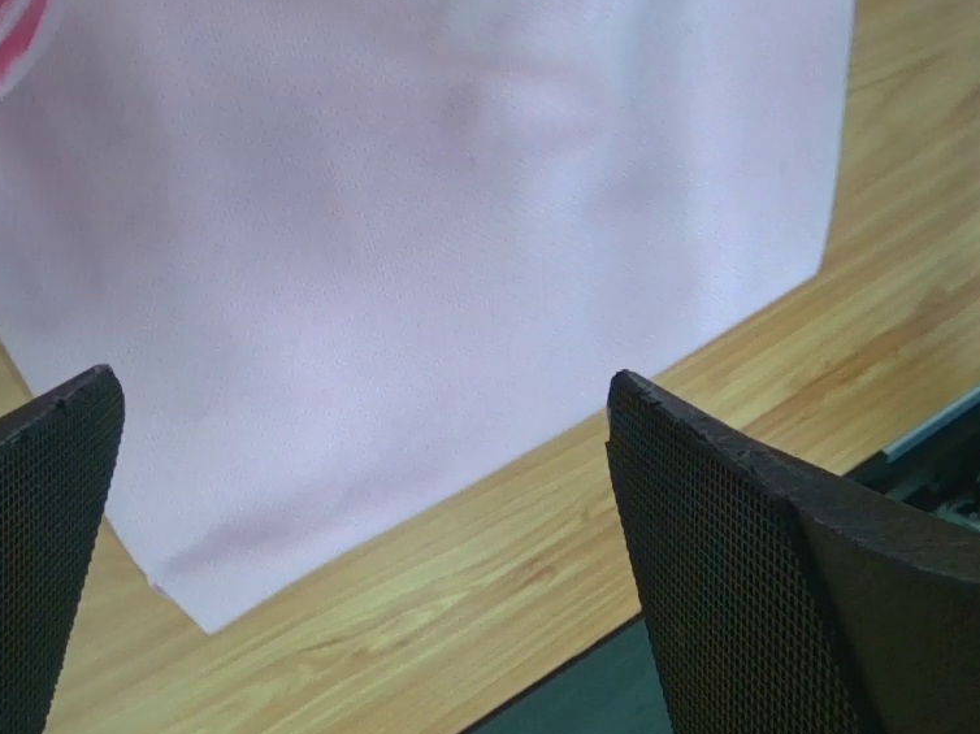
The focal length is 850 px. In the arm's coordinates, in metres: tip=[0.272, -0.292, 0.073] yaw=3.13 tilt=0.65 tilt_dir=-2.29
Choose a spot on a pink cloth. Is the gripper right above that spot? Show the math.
Pink cloth: at (339, 88)
Where the gripper would land: (248, 269)
Error right in the image ≈ 0.023 m
Error up in the image ≈ 0.041 m
Image right, in the arm's axes = (cos(yaw), sin(yaw)) = (cos(3.13), sin(3.13)) = (-1.000, 0.012)
Image up, in the arm's axes = (-sin(yaw), cos(yaw)) = (-0.012, -1.000)
Move = error right * image right + error up * image up = 0.023 * (-1.000, 0.012) + 0.041 * (-0.012, -1.000) = (-0.023, -0.041) m
New position = tip + move = (0.272, -0.292) + (-0.023, -0.041) = (0.249, -0.333) m
Distance to move = sqrt((-0.023)^2 + (-0.041)^2) = 0.047 m
Lined up (within 0.02 m)? 0.047 >= 0.02, so no
